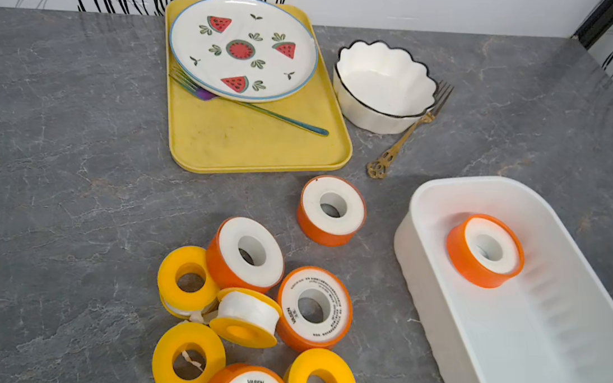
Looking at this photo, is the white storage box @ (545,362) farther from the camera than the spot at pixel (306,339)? Yes.
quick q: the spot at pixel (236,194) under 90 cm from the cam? Yes.
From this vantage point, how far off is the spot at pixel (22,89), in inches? 16.0 in.
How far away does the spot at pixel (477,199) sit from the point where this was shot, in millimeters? 440 mm.
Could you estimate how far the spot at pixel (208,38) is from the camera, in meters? 0.525 m.
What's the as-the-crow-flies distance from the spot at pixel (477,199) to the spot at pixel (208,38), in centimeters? 39.5 cm.
